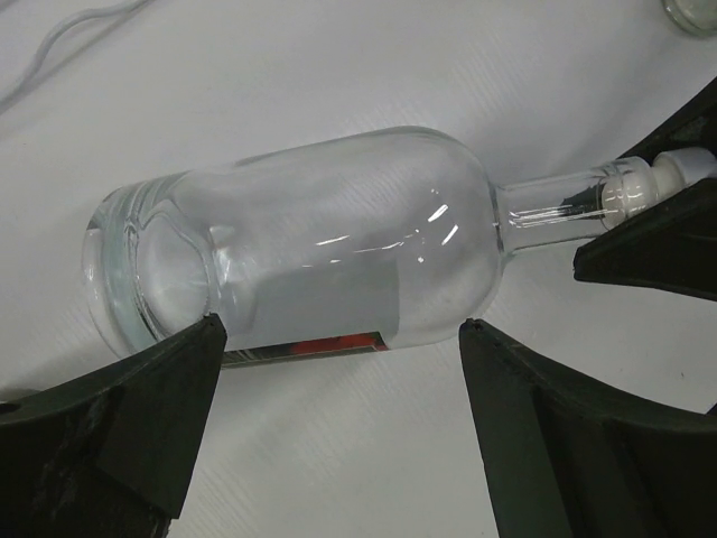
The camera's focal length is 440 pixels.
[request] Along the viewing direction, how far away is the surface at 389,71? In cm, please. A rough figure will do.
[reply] 28 centimetres.
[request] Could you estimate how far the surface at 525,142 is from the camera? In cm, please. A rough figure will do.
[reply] 30 centimetres.
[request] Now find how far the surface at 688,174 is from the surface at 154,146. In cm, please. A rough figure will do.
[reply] 26 centimetres.
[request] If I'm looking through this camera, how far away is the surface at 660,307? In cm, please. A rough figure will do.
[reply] 32 centimetres.
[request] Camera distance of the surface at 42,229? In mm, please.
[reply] 237 millimetres.
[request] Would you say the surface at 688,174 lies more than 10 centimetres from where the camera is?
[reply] Yes.
